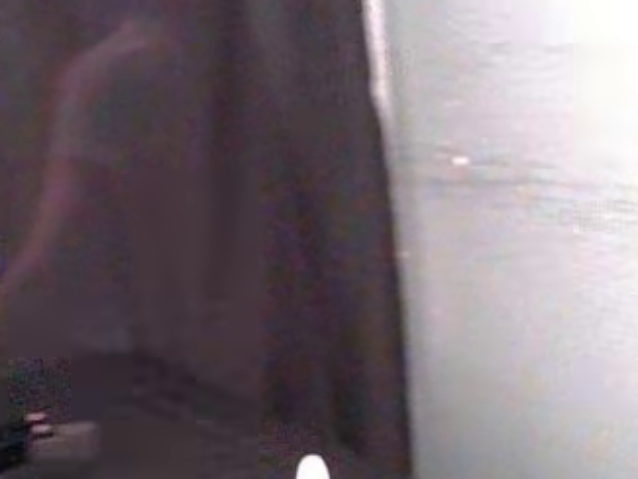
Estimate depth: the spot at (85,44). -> I'd estimate 76.0 centimeters.
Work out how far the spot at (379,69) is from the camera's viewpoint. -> Looks like 85.7 centimeters.
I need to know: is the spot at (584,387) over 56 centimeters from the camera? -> yes
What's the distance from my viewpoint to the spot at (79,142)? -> 78.0 centimeters from the camera.
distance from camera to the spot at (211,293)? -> 86.7 centimeters, roughly.
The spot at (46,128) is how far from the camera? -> It's about 75.9 centimeters away.
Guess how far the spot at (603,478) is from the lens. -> I'd estimate 78.5 centimeters.
